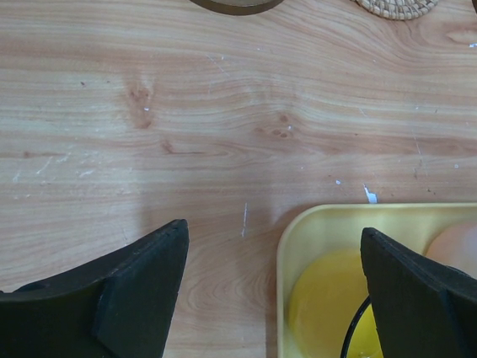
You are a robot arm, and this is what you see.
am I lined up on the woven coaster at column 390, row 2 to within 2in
nope

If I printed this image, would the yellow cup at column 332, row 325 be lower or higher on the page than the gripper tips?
lower

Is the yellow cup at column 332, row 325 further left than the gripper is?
nope

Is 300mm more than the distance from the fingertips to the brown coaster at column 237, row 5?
yep

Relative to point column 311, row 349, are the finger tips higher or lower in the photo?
higher

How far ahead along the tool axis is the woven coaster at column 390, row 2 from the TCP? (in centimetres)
18.5

